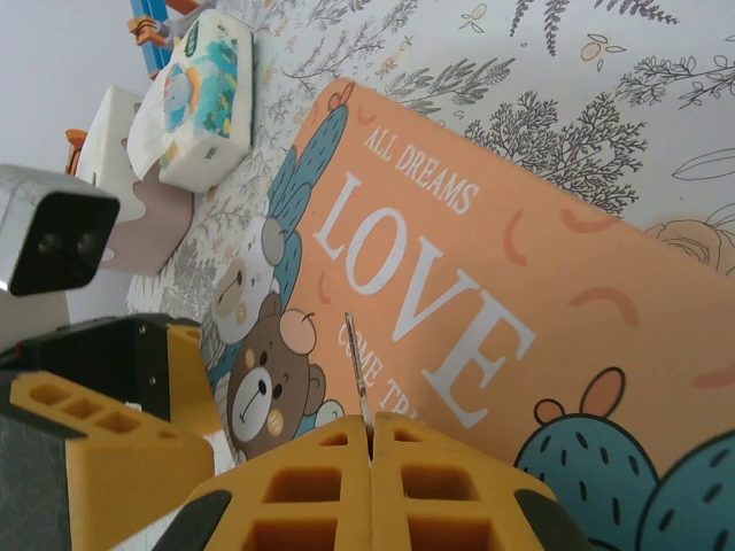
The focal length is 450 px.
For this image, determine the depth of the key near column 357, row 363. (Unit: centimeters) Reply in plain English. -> I'd estimate 11.5 centimeters.
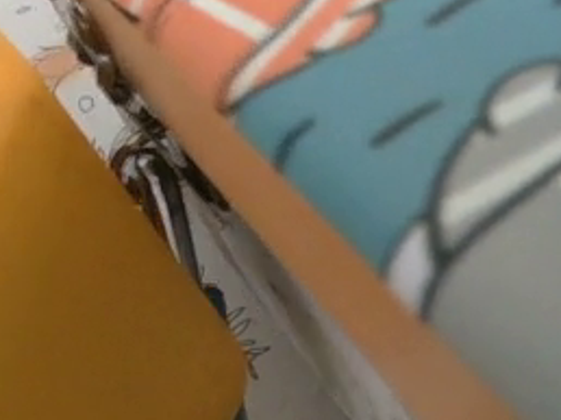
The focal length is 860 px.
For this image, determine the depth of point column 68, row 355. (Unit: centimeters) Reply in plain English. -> I'd estimate 6.1 centimeters.
